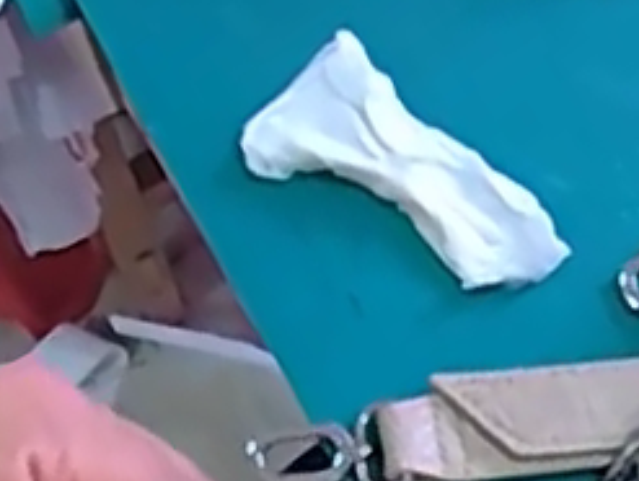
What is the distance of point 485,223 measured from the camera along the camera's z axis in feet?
1.330

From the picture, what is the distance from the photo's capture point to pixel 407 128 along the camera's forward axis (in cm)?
42.2

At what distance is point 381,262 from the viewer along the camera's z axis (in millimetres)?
409

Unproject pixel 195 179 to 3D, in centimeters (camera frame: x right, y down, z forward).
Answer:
(-3.6, -1.8, 42.4)

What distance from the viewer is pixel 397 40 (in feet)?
1.441

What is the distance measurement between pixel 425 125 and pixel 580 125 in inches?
1.84

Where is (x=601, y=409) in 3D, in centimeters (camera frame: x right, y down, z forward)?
(7.3, 4.4, 37.2)

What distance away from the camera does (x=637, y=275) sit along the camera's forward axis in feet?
1.301

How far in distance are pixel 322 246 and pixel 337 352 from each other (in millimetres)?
32

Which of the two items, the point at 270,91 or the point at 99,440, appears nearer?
the point at 99,440

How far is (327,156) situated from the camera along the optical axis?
1.358ft

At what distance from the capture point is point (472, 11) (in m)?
0.446

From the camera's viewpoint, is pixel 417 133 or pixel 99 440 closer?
pixel 99 440

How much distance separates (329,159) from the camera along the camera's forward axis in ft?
1.356

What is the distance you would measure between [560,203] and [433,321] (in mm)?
51

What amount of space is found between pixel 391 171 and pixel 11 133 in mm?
277

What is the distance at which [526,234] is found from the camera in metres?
0.403

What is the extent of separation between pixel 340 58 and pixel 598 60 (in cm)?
8.0

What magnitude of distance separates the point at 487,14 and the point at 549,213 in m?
0.075

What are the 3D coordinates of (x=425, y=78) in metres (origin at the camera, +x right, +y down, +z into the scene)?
(0.032, -0.049, 0.434)
